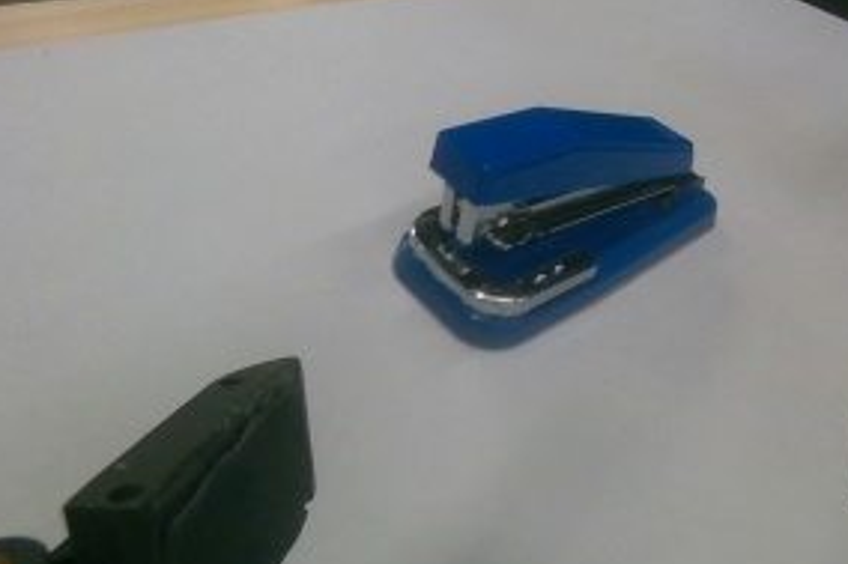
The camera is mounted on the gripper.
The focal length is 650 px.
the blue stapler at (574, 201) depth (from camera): 22.1 cm
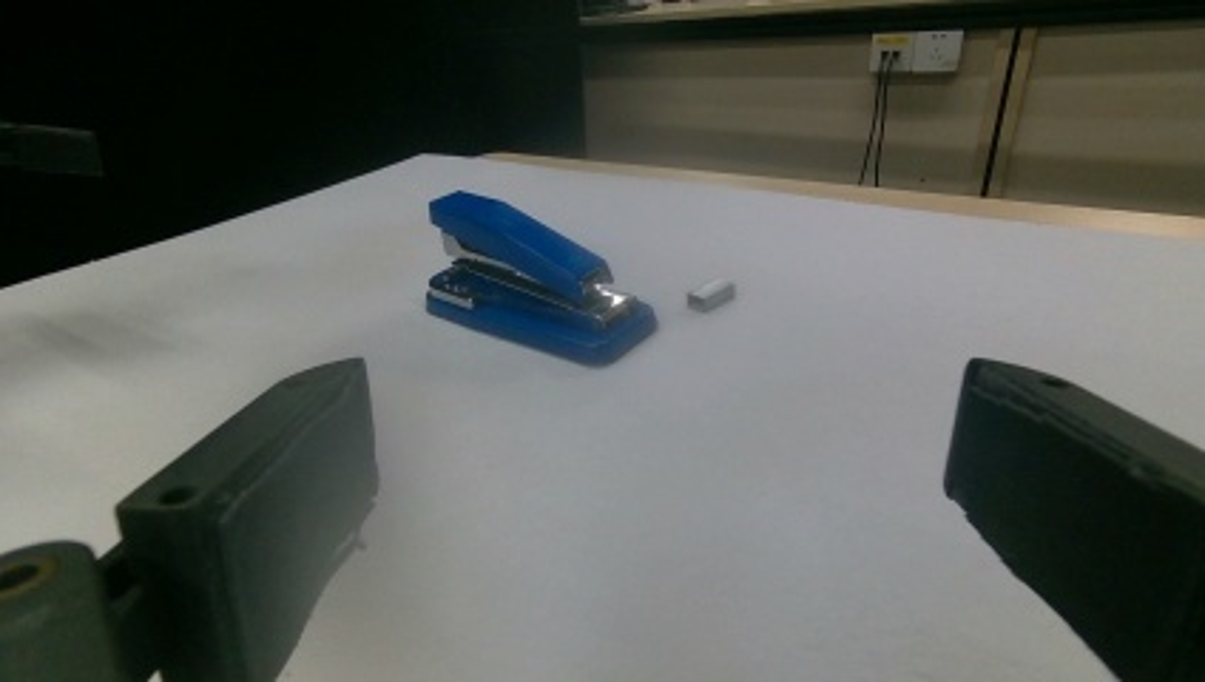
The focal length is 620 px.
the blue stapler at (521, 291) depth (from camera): 31.1 cm
